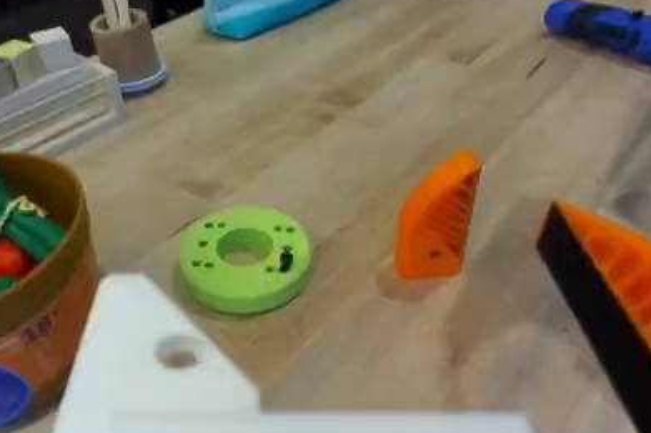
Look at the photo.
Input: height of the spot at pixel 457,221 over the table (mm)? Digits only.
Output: 47
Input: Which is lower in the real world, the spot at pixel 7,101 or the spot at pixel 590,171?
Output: spot at pixel 590,171
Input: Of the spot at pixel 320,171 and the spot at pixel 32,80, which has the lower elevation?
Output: spot at pixel 320,171
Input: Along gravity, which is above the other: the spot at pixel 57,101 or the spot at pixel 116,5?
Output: spot at pixel 116,5
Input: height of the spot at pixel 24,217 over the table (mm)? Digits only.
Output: 86
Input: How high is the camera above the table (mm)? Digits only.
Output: 291
